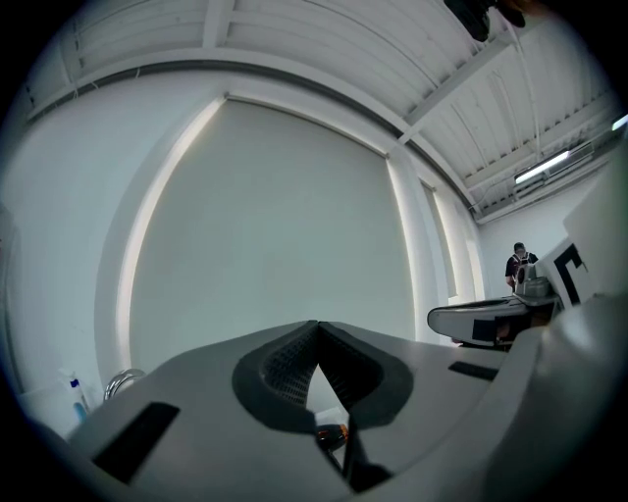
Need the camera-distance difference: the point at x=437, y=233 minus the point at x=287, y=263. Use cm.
~41.8 centimeters.
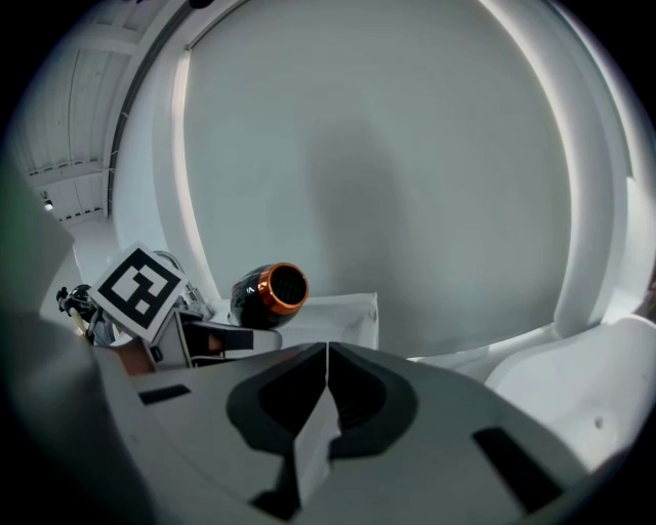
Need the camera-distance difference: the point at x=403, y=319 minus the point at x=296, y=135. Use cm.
~9.3 centimeters.
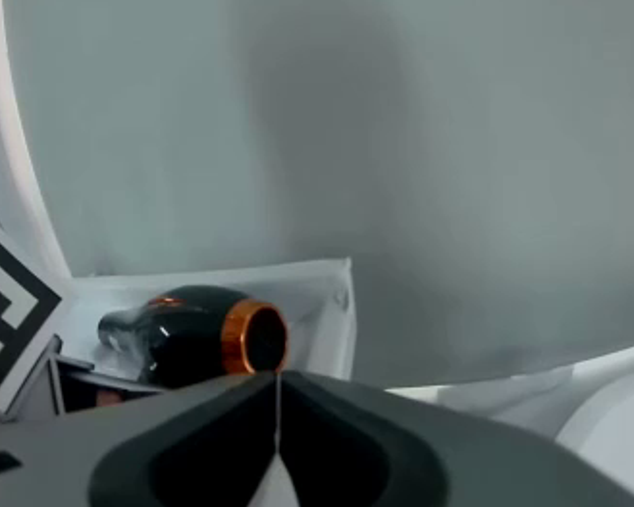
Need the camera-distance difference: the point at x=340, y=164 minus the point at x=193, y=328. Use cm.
~22.1 centimeters.
